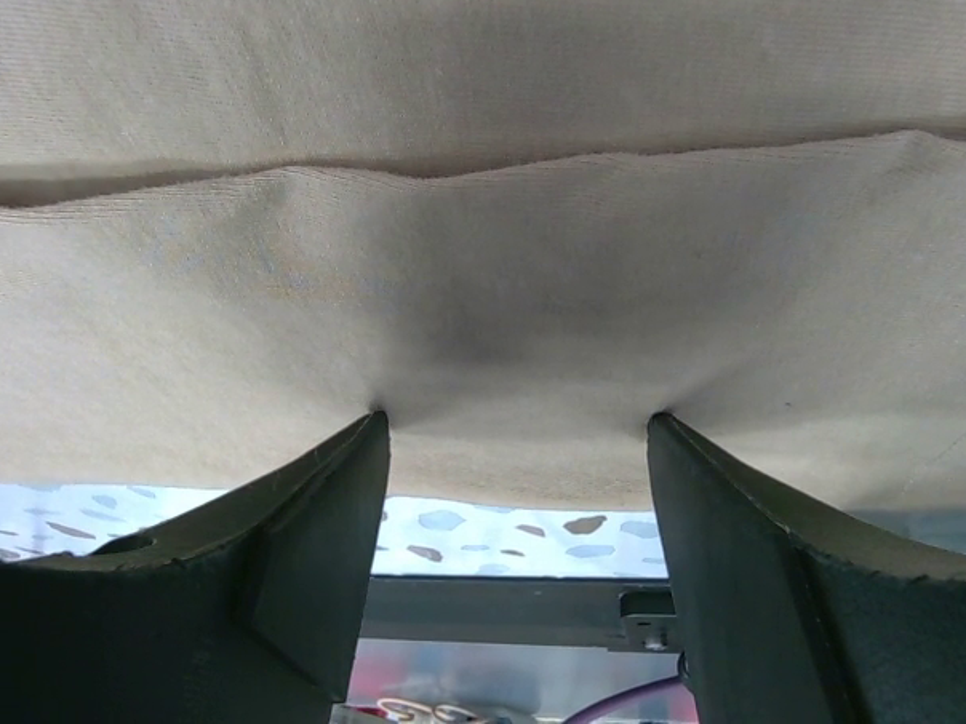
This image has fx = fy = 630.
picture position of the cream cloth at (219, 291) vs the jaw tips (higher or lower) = higher
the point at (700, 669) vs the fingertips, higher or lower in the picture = lower
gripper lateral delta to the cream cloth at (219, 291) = left 2.2 inches
